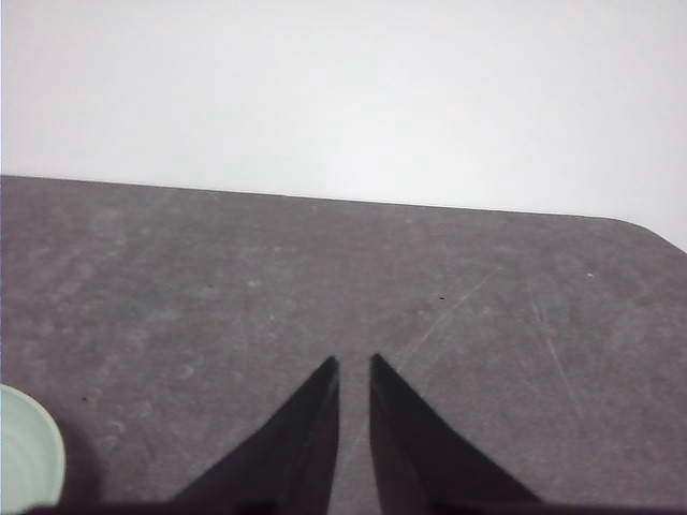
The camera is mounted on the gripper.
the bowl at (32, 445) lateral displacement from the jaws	17 cm to the left
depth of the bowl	26 cm
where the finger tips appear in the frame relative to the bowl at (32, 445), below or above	above
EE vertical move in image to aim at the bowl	down
